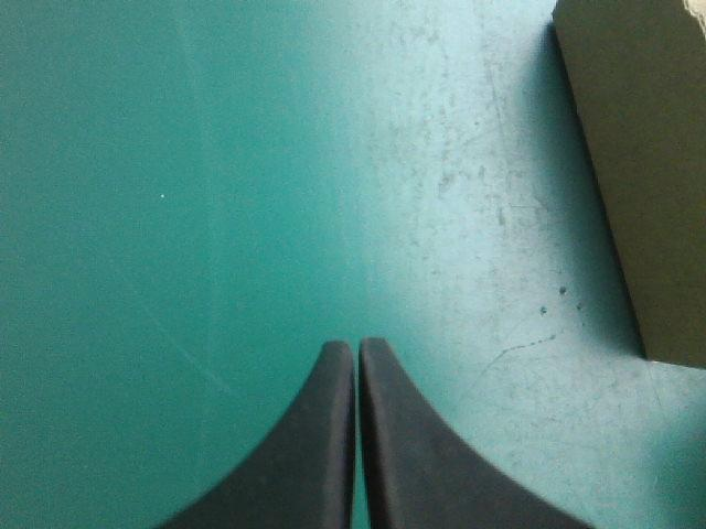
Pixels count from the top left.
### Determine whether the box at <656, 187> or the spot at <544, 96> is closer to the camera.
the box at <656, 187>

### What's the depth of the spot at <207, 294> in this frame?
26.7 cm

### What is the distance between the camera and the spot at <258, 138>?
27.5 cm

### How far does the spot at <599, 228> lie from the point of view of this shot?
25.2 cm

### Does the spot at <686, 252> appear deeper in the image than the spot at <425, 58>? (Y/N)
N

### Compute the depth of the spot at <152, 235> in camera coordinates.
27.4 cm

